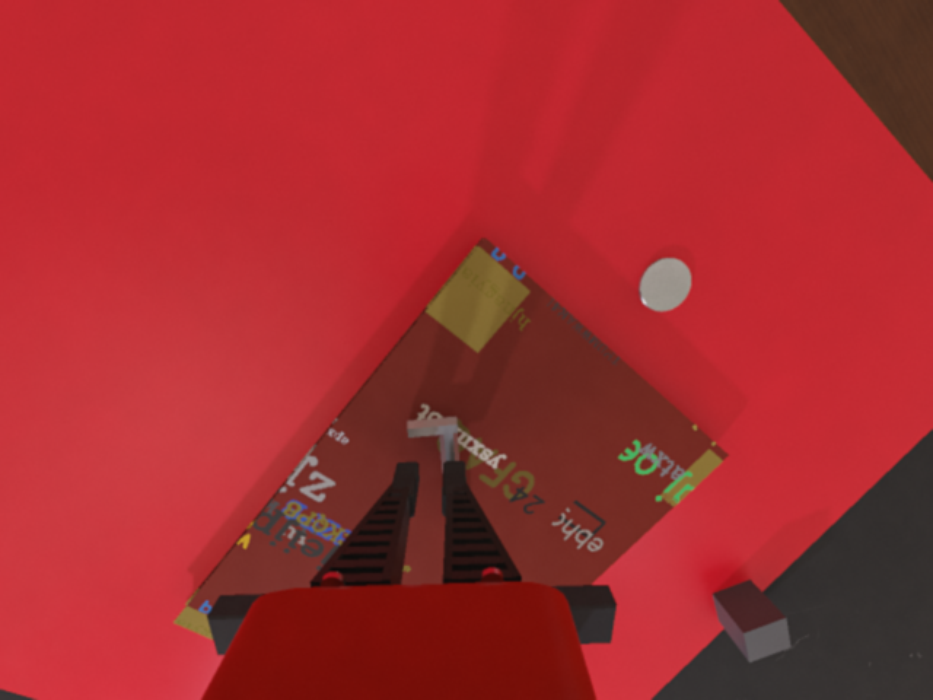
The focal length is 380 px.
Prompt: How should the TCP move vertically in its camera image, up or down, to point straight at the coin?
Response: Up

Prompt: Are my fingertips within 0.7 metres of point 917,586? (yes/no)
Response: Yes

Prompt: left or right to line up w/ the book?
Response: Right

Prompt: For alignment with the hex key, what lateral step should the arm take? In m, please.
Response: 0.005 metres right

Prompt: Measure how far the block is from the gripper's fingertips. In m, please.
Response: 0.175 metres

Prompt: From the wrist camera view, how far is point 422,266 from the fingertips? In m, please.
Response: 0.076 metres

